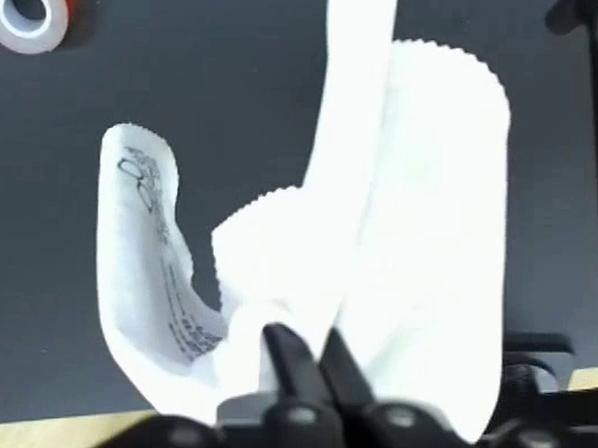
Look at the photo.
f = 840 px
Give me the depth of the spot at [557, 345]. -> 66.7 cm.
What's the camera depth reading for the spot at [38, 341]? -> 65.7 cm.
Depth to the spot at [463, 17], please. -> 52.4 cm.
